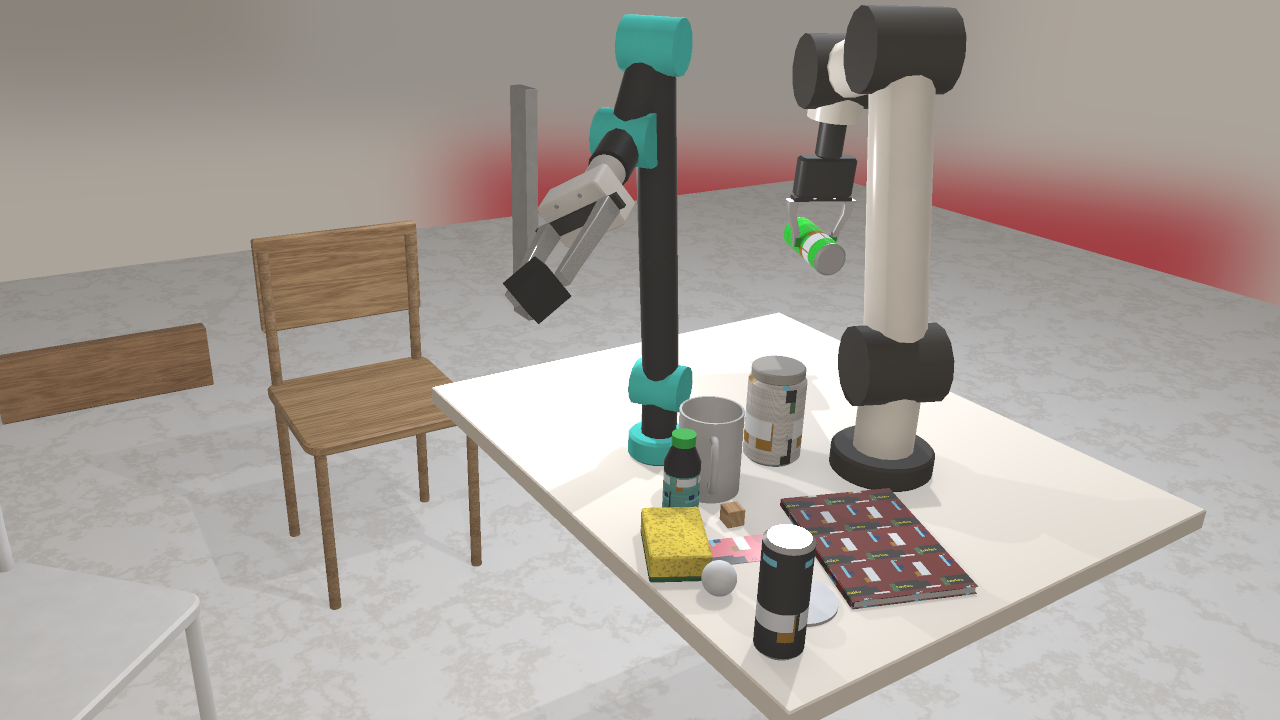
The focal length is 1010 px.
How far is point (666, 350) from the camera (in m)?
1.344
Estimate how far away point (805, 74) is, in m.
1.496
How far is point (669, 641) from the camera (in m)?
2.447
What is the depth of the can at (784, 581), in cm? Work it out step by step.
Actual size: about 14.0 cm
Edges: (777, 659), (790, 524)
Apparent size = sqrt((790 - 777)^2 + (659 - 524)^2) = 136 px
Depth = focal length * actual size / apparent size = 1010 * 14.0 / 136 = 104.0 cm
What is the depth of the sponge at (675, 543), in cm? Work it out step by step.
Actual size: about 7.5 cm
Edges: (643, 545), (708, 543)
Apparent size = sqrt((708 - 643)^2 + (545 - 543)^2) = 65 px
Depth = focal length * actual size / apparent size = 1010 * 7.5 / 65 = 116.5 cm
